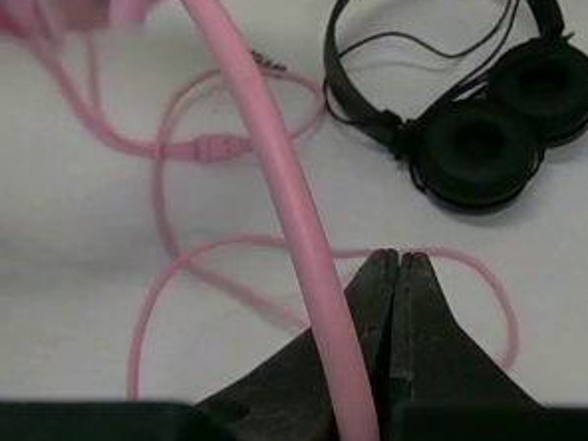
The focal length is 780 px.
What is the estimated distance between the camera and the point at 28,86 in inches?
18.31

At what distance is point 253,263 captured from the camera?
1.401 feet

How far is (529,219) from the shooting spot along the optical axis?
45.3 cm

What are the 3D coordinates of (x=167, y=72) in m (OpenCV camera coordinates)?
(-0.074, -0.088, 0.478)

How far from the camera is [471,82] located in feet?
1.523

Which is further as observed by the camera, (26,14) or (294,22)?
(294,22)

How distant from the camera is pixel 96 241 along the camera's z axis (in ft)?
1.397

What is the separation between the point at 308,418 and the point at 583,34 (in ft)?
1.694

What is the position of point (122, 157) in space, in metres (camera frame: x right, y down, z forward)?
(-0.093, -0.035, 0.450)

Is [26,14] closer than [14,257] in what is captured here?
Yes

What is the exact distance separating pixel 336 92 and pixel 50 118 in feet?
0.523

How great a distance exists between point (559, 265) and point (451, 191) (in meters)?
0.080

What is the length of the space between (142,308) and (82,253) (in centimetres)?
4.4

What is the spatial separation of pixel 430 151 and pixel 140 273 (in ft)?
0.548

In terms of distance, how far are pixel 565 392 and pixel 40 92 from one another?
1.099 feet

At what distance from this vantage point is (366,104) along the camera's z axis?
0.452m

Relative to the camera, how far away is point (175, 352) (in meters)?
0.403

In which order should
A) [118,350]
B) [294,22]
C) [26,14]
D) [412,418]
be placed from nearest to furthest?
[412,418], [26,14], [118,350], [294,22]

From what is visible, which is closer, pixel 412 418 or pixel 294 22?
pixel 412 418

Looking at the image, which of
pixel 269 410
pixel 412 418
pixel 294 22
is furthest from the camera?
pixel 294 22

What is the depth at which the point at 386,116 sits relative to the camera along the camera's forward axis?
17.44 inches

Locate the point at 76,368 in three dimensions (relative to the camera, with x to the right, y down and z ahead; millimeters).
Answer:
(-101, 69, 396)

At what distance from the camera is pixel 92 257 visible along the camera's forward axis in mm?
422
